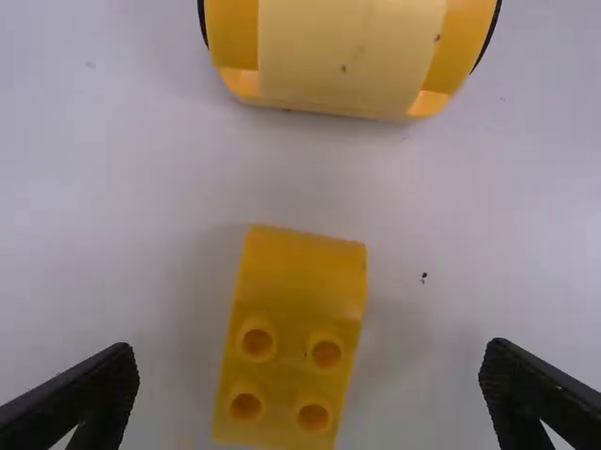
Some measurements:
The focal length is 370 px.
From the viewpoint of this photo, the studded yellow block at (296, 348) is eight centimetres away.
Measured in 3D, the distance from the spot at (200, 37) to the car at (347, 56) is five centimetres.
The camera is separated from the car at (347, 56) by seven centimetres.
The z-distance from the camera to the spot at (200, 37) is ten centimetres.
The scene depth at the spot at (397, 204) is ten centimetres.
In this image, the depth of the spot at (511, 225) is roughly eleven centimetres.
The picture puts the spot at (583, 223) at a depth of eleven centimetres.
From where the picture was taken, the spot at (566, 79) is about ten centimetres away.
